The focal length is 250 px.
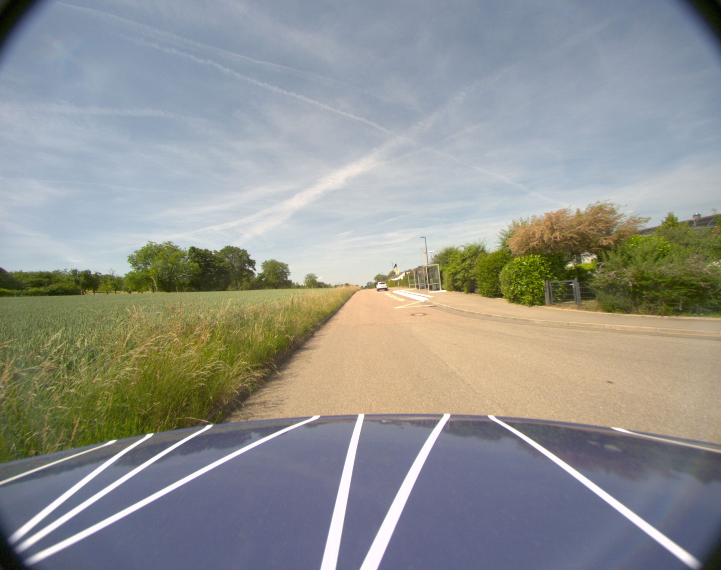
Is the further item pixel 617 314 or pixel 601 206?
pixel 601 206

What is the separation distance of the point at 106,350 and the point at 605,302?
1356 cm

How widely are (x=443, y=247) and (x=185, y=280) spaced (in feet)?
204

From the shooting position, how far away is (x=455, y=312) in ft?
40.9

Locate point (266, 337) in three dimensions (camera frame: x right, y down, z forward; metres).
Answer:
(-2.03, 1.05, 5.36)

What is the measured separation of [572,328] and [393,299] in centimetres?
1551

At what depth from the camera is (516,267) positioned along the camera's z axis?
12169mm

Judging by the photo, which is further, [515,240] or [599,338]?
[515,240]

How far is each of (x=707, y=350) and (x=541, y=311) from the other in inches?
204

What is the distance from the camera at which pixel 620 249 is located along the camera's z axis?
35.4 feet

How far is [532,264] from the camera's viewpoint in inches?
448

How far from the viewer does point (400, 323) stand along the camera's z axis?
10566 mm

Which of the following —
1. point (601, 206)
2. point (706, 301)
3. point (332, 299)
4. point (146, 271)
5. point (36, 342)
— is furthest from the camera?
point (146, 271)

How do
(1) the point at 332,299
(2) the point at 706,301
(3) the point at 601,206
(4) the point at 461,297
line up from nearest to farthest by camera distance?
(2) the point at 706,301 → (3) the point at 601,206 → (1) the point at 332,299 → (4) the point at 461,297

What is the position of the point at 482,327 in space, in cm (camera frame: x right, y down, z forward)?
(433, 143, 912)

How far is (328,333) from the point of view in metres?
9.12

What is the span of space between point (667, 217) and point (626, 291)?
50.1ft

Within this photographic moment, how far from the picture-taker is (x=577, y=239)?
10.4 m

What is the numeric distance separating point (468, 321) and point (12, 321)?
15.3 metres

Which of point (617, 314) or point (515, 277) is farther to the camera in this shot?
point (515, 277)

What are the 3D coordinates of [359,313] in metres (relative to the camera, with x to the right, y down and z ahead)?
(-0.13, 1.49, 14.90)

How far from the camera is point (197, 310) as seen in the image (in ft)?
29.8

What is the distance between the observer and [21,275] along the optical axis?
187 ft
